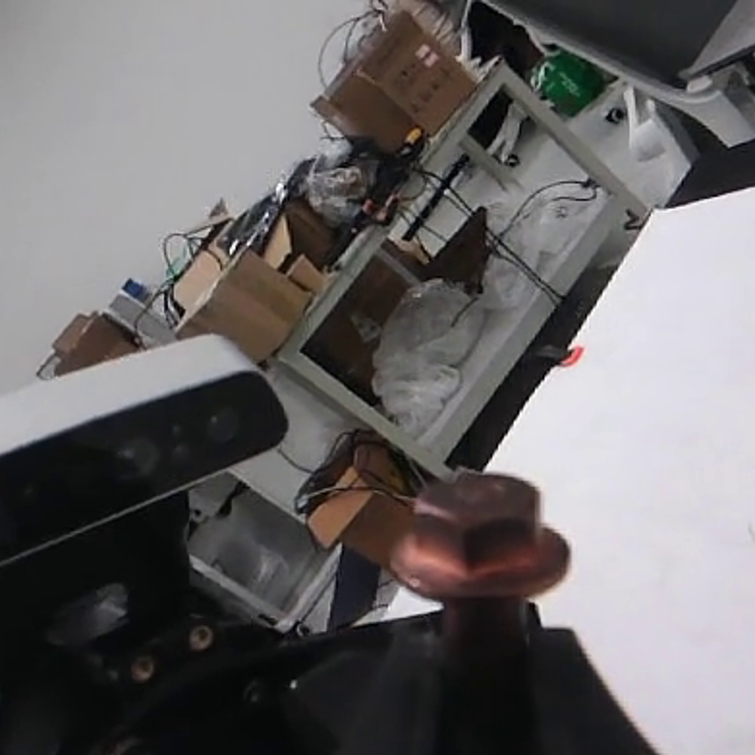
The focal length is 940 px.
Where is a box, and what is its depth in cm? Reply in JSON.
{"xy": [404, 82], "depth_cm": 217.5}
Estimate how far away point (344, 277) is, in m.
2.24
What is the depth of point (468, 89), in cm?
218.7
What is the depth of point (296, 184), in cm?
231.7
